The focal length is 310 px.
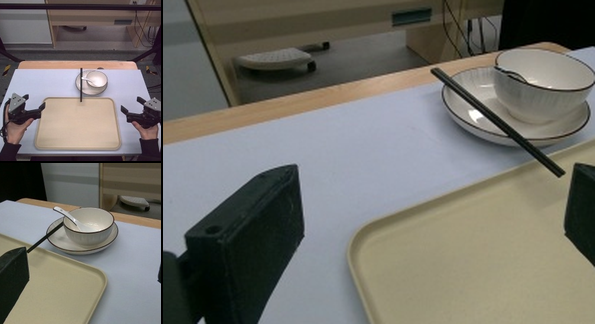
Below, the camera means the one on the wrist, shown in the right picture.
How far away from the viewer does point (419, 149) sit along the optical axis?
0.363 m

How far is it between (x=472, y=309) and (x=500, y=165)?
0.167m

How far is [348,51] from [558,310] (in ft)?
6.913

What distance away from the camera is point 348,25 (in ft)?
4.708

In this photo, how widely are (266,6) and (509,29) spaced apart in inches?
44.31

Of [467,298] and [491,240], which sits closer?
[467,298]

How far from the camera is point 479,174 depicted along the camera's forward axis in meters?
0.326

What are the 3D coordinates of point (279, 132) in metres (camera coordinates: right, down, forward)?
(-0.123, -0.037, 0.401)

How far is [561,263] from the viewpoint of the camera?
9.48 inches

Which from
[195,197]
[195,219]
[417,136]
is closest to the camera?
[195,219]

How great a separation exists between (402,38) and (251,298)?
2.408m

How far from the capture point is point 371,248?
0.858ft

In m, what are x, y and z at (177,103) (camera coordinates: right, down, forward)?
(-0.807, -0.236, 1.319)

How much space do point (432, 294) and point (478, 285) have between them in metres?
0.036

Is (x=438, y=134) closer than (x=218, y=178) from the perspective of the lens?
No

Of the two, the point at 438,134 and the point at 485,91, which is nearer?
the point at 438,134

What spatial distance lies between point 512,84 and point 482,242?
181 millimetres

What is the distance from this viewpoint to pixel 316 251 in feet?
0.875

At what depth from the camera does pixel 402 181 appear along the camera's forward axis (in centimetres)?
32.5

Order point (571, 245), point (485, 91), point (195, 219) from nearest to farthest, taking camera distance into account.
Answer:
point (571, 245)
point (195, 219)
point (485, 91)

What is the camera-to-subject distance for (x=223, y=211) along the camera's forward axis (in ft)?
0.236

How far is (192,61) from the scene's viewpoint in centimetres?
125.4

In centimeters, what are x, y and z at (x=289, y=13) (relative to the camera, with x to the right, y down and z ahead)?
(-36.6, -61.0, 131.3)
